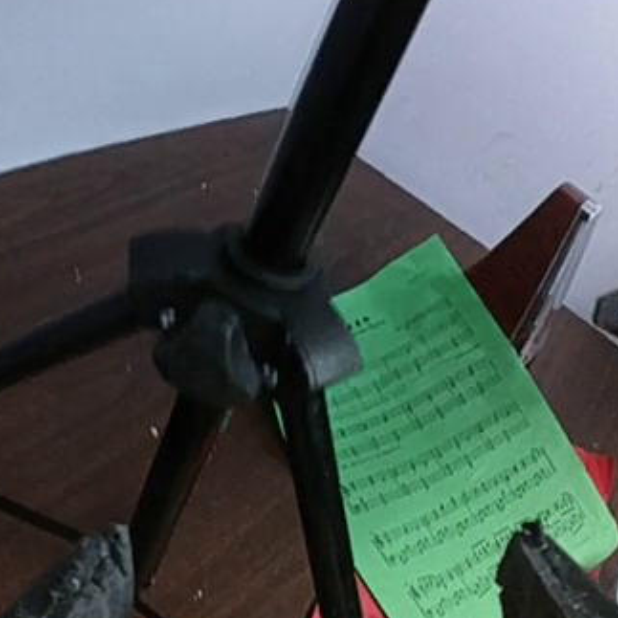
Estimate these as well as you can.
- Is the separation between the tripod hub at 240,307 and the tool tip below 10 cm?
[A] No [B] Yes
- B
